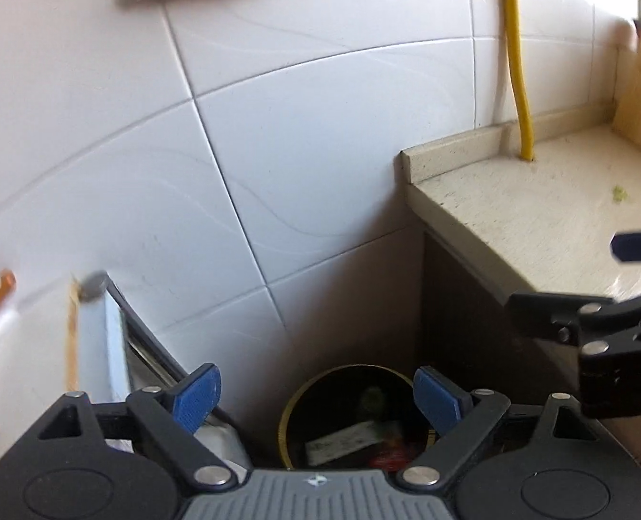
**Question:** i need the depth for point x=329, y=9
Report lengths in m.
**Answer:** 0.293 m, roughly.

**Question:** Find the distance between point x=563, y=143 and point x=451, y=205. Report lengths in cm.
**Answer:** Best guess: 29.7 cm.

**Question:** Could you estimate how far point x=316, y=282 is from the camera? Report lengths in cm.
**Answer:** 50.8 cm from the camera.

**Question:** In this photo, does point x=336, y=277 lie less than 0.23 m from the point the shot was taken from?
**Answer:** no

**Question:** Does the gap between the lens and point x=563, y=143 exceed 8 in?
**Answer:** yes

